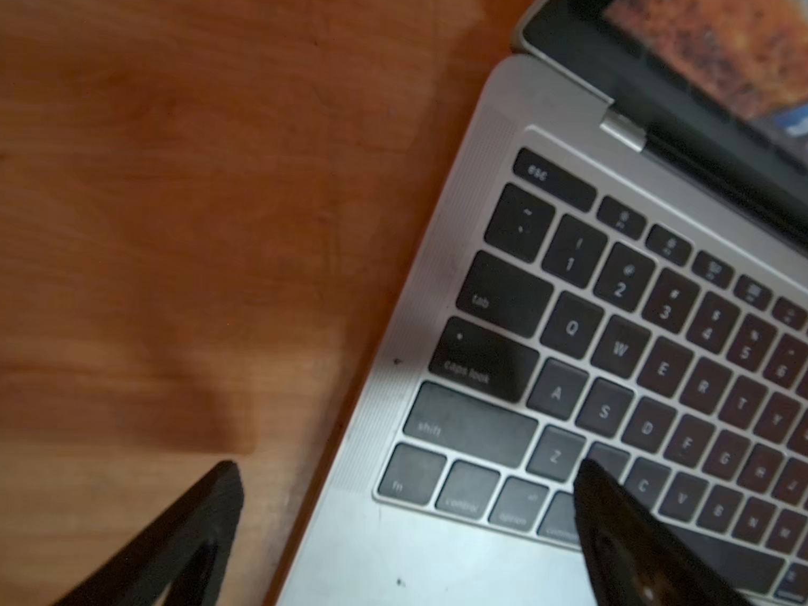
Does the end effector have to travel left to line up with the laptop?
Answer: no
Along the gripper's pointing direction, would the laptop lie beyond a 1.7in advance?
Answer: no
vertical gripper-frame offset to the laptop, in inches? Digits only. Count down as positive.
Answer: -1.1
